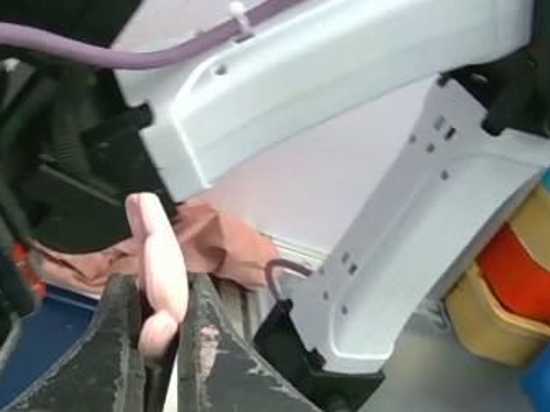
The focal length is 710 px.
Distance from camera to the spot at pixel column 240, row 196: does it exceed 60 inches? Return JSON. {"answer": false}
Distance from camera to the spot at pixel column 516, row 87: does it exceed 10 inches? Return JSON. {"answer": true}
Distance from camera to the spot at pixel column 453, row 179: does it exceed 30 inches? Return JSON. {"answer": false}
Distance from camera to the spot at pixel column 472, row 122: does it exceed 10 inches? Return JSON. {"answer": true}
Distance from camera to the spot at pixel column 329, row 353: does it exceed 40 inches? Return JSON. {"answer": false}
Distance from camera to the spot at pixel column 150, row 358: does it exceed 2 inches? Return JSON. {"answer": true}
